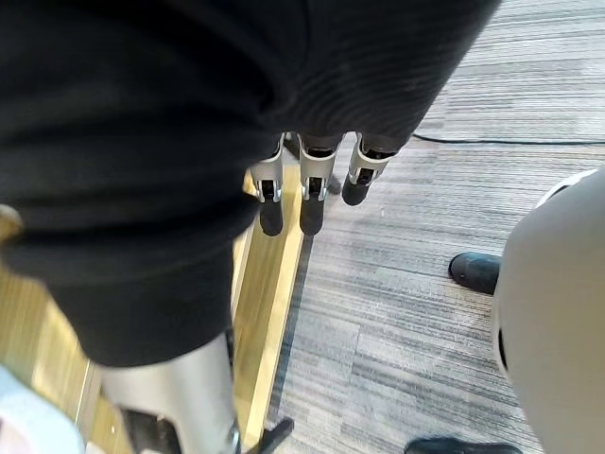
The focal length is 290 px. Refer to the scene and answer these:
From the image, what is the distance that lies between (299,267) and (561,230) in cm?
51.2

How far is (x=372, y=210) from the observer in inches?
23.40

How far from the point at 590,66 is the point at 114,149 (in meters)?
0.731

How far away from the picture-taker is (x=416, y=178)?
565 mm

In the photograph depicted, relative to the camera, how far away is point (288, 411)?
613 mm

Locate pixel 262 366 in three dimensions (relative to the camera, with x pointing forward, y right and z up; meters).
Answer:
(0.549, -0.062, -0.247)

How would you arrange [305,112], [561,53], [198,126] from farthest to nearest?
[561,53]
[305,112]
[198,126]

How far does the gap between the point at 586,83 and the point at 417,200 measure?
32.7cm

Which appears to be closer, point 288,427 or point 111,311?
point 111,311

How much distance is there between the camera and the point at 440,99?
565 millimetres

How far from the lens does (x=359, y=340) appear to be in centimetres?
57.2

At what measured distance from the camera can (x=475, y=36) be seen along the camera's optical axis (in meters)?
0.057

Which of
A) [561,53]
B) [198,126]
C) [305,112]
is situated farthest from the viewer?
[561,53]

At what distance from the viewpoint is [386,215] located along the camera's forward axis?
22.89 inches

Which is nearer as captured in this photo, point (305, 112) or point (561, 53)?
point (305, 112)

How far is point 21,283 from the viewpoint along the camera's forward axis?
29.9cm

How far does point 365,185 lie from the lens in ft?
0.505

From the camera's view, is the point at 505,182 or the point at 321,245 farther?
the point at 321,245

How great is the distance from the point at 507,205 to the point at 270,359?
1.668ft

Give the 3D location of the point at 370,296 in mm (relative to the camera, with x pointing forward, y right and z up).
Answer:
(575, 152, -118)

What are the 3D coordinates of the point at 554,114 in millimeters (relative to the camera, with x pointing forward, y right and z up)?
(481, 444, 210)

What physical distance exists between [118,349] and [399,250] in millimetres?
564

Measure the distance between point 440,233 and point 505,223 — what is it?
10.2 cm
